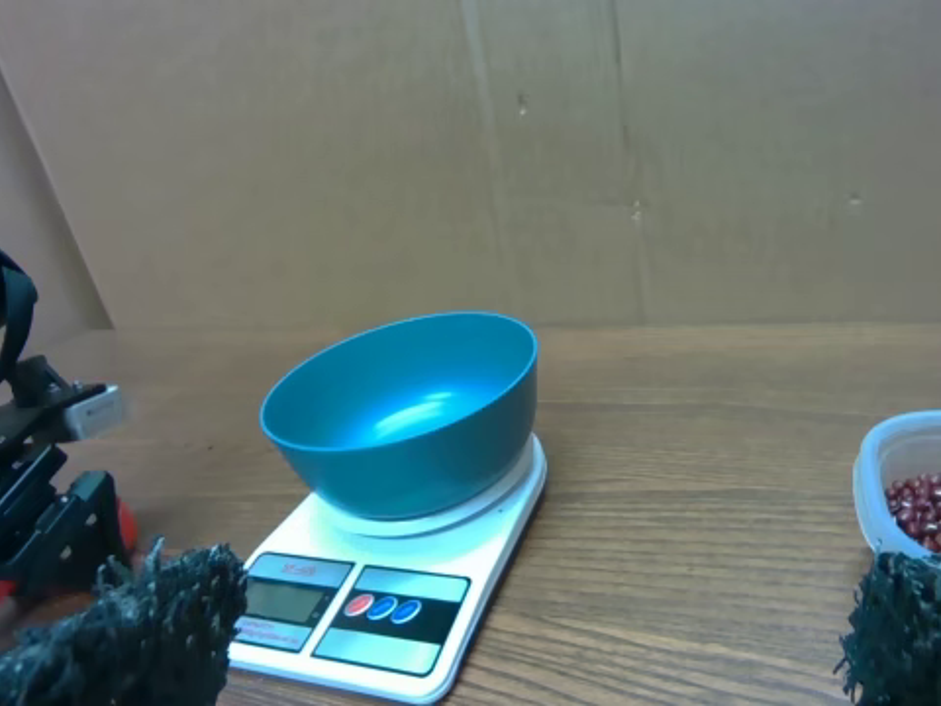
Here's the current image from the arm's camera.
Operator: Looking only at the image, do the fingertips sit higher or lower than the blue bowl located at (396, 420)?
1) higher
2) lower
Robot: 2) lower
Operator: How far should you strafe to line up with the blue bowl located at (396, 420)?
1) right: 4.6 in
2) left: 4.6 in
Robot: 2) left: 4.6 in
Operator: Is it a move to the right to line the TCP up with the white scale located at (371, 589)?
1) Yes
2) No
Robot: 2) No
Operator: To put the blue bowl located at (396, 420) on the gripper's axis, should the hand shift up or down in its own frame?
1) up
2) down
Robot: 2) down
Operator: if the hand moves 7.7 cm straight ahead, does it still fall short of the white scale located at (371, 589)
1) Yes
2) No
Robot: 1) Yes
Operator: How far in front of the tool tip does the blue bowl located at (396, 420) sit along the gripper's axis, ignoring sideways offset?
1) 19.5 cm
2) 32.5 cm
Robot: 2) 32.5 cm
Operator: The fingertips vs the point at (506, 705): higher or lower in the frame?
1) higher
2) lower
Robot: 1) higher
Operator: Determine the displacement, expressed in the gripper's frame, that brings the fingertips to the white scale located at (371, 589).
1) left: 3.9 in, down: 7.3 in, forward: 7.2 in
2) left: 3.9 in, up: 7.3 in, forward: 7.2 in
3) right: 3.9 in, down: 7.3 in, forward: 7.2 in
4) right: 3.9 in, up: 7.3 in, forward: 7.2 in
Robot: 1) left: 3.9 in, down: 7.3 in, forward: 7.2 in
